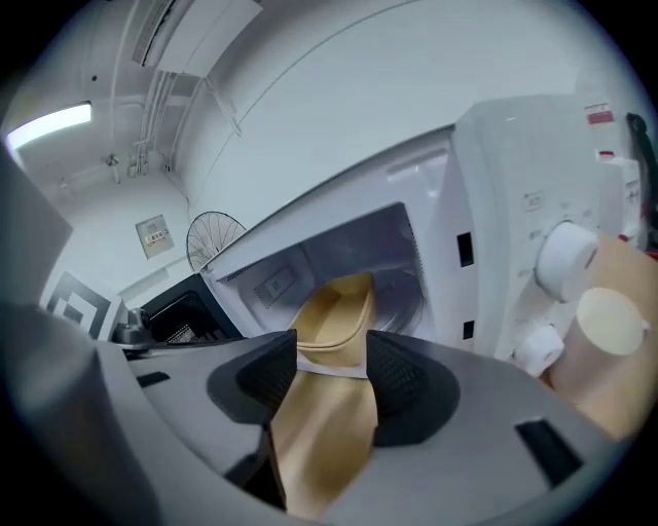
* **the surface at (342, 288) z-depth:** 31 centimetres.
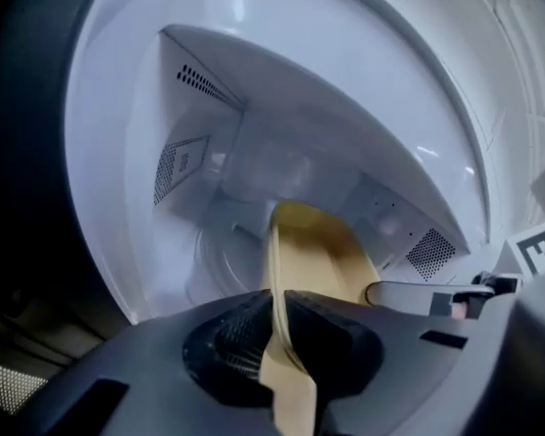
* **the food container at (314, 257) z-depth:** 18 centimetres.
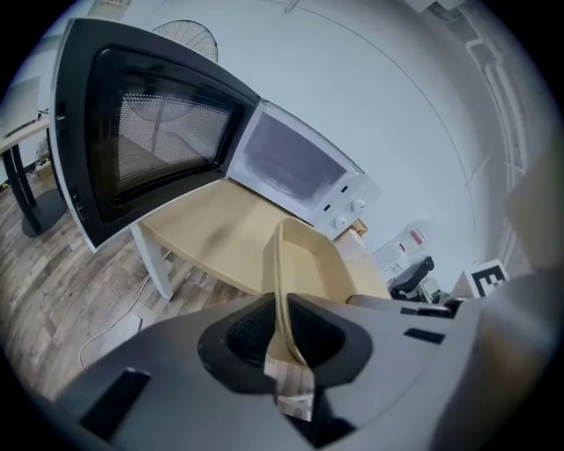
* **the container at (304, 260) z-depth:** 19 centimetres.
